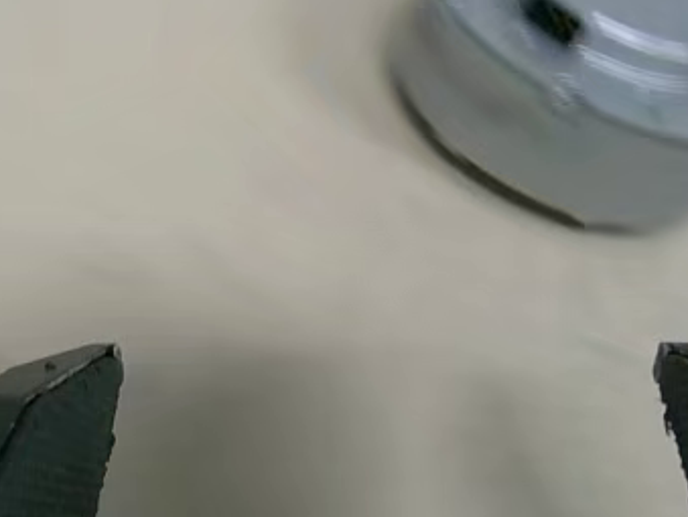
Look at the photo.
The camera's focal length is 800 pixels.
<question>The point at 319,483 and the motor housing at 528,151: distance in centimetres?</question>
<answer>It comes to 8.1 cm.</answer>
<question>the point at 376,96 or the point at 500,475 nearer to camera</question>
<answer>The point at 500,475 is nearer.</answer>
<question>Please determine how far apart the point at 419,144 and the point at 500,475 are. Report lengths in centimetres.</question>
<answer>That's roughly 8.0 cm.</answer>
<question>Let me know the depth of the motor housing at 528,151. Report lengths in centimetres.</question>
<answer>Looks like 16.0 cm.</answer>
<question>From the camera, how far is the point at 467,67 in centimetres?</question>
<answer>Roughly 15.7 cm from the viewpoint.</answer>
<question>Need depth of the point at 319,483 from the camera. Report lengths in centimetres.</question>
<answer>Depth: 11.6 cm.</answer>
